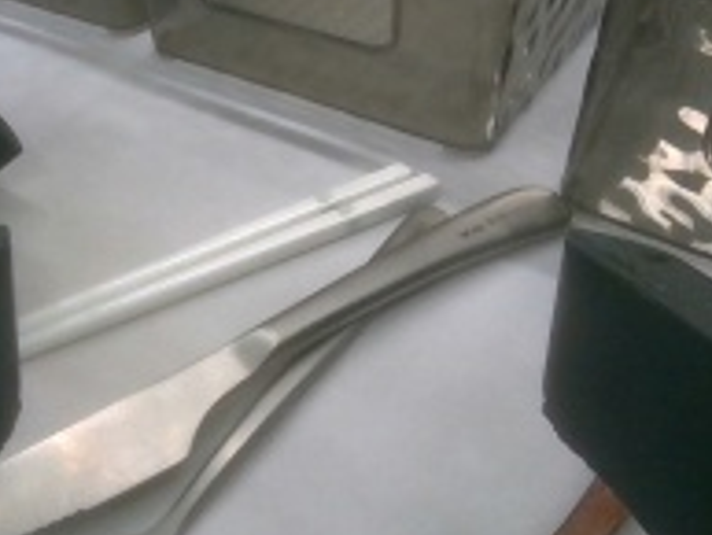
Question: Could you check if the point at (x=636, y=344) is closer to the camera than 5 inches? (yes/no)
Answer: Yes

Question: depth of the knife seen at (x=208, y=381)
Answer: Approx. 8.3 inches

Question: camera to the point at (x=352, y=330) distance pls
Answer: Approx. 8.8 inches

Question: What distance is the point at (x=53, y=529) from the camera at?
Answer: Approx. 7.1 inches

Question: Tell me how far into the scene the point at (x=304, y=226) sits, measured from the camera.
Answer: Approx. 10.0 inches

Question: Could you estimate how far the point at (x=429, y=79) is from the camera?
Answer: Approx. 10.4 inches

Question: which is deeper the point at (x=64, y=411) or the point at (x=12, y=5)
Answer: The point at (x=12, y=5)

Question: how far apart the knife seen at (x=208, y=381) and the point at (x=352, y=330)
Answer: Approx. 1.6 inches

